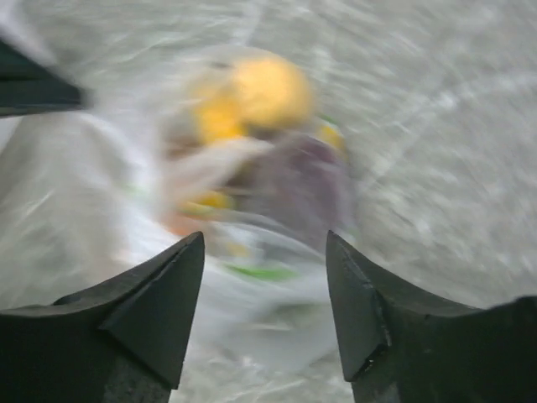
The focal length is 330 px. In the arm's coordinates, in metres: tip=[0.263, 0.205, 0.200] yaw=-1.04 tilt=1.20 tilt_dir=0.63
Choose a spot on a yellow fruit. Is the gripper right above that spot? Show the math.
Yellow fruit: pixel (274, 94)
Where the gripper would land: (316, 276)
Error right in the image ≈ -0.025 m
Error up in the image ≈ 0.162 m
Image right, in the arm's axes = (cos(yaw), sin(yaw)) = (cos(-1.04), sin(-1.04)) = (0.506, -0.862)
Image up, in the arm's axes = (-sin(yaw), cos(yaw)) = (0.862, 0.506)
Move = error right × image right + error up × image up = -0.025 × (0.506, -0.862) + 0.162 × (0.862, 0.506) = (0.127, 0.104) m
Goal = tip + move = (0.263, 0.205) + (0.127, 0.104) = (0.390, 0.309) m
Distance to move = √(0.127² + 0.104²) = 0.164 m
Lined up (within 0.02 m)? 0.164 ≥ 0.02, so no
